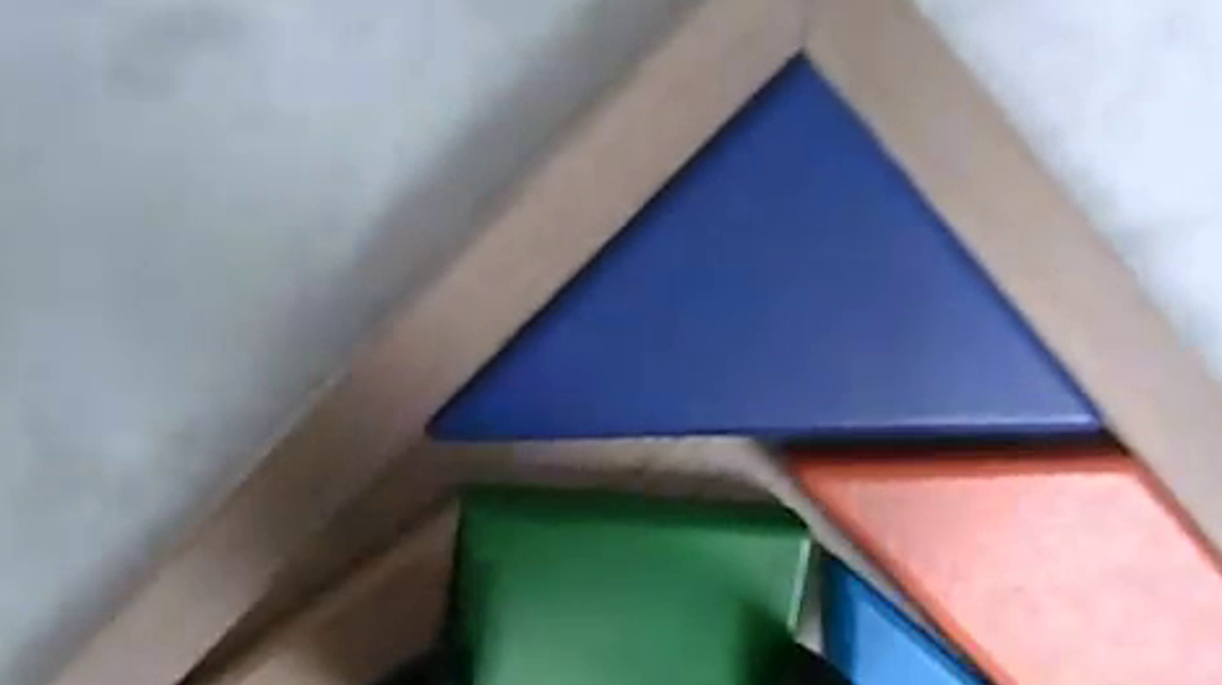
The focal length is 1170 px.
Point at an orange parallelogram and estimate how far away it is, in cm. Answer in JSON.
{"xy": [1066, 600], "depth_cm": 14.0}
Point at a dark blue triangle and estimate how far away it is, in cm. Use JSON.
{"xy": [780, 313], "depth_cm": 12.2}
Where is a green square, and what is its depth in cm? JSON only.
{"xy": [624, 649], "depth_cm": 13.9}
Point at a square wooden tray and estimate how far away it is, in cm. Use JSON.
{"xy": [470, 337], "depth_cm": 12.2}
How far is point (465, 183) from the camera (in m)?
0.123
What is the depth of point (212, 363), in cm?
13.1
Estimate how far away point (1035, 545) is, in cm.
13.6
